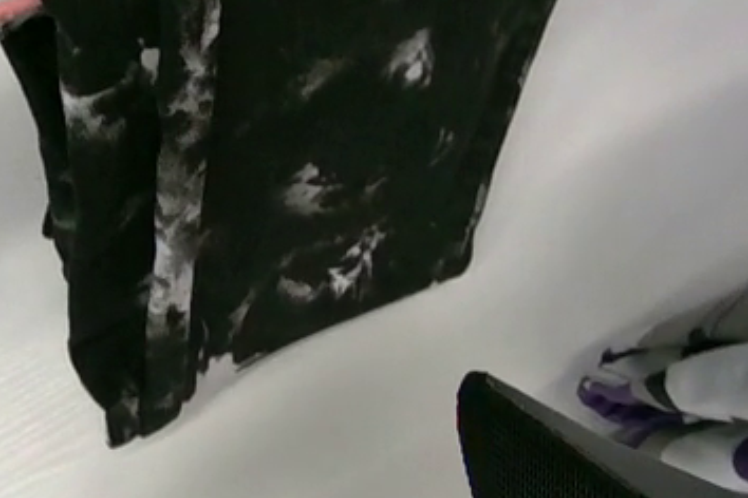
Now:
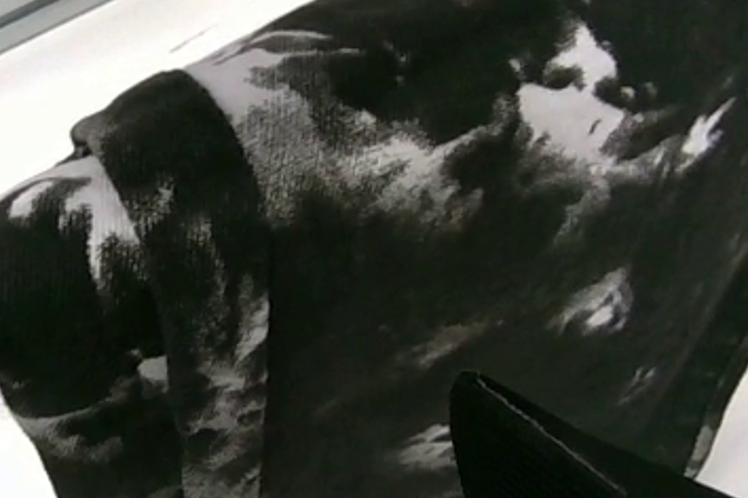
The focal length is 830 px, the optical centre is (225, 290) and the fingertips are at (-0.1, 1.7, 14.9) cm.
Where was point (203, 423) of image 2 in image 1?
[178, 104]
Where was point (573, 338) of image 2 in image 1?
[398, 89]
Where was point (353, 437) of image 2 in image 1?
[256, 168]
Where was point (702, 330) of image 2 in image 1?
[482, 105]
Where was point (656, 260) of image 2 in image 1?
[446, 27]
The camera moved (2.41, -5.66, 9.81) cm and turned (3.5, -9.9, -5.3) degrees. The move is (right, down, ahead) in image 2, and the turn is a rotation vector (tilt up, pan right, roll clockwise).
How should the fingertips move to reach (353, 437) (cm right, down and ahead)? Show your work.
Match in image 1: (256, 168)
Lens distortion: small
With the camera's turn undone = (256, 168) rotated by (-3.5, 9.9, 5.3) degrees = (410, 227)
Disparity in y = 227 − 437 = -210 px
Pixels from centre = 227 − 290 = -63 px
Depth = (focal length × move down − pixels from centre × move ahead) / disparity = (830 × (-5.66) − (-63) × 9.81) / (-210) = (-4697.8 − (-618.03)) / (-210) = -4079.77 / (-210) = 19.4 cm
Right of the camera = (x − centre x) × depth / focal length = (353 − 225) × 19.4 / 830 = 3.0 cm
Down from the camera = (y − centre y) × depth / focal length = (437 − 290) × 19.4 / 830 = 3.4 cm
Offset = (right, down, depth) − fingertips = (3.0, 3.4, 19.4) − (-0.1, 1.7, 14.9) = (3.1, 1.7, 4.5) cm
Between the fingers? no
